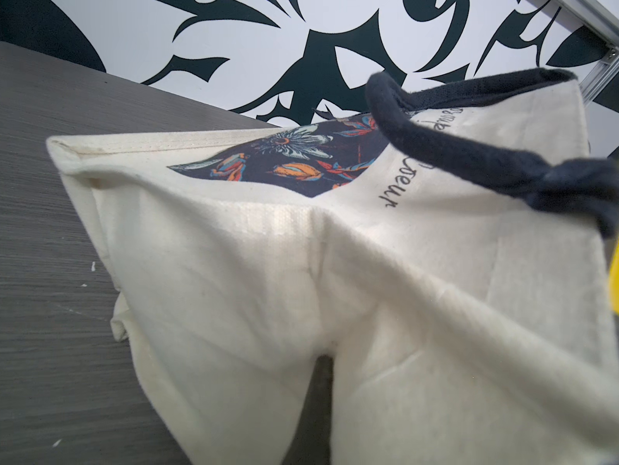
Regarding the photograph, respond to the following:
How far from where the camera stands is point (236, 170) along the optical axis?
12.5 cm

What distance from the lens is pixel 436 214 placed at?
7.9 cm

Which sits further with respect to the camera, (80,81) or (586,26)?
(586,26)

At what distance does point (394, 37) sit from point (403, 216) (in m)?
0.57

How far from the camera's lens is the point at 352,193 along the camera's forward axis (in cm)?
10.2

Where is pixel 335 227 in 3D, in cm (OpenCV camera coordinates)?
(0.8, -0.2, 7.5)

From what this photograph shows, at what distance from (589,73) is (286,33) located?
75.7 cm

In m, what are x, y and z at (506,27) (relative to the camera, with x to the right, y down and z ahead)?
(0.422, -0.410, 0.507)

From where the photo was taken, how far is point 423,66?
541mm

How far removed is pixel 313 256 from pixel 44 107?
46.8 cm

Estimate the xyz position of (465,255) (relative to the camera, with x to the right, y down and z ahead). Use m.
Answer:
(0.040, 0.005, 0.063)

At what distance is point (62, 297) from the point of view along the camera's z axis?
0.707ft

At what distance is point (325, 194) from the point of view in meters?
0.10

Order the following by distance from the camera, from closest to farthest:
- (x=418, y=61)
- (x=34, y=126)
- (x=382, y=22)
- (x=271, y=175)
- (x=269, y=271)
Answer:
1. (x=269, y=271)
2. (x=271, y=175)
3. (x=34, y=126)
4. (x=382, y=22)
5. (x=418, y=61)

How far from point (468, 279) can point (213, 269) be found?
8.3 centimetres

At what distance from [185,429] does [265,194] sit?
6.19 inches

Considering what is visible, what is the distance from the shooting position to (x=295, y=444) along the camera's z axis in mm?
62

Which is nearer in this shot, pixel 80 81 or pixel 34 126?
pixel 34 126

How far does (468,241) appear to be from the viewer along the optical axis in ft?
0.21

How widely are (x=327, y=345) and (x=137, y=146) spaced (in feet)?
0.50

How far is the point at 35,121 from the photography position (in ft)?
1.10

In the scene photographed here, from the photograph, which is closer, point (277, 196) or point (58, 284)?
point (277, 196)

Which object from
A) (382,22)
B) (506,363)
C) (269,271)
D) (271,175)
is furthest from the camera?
(382,22)
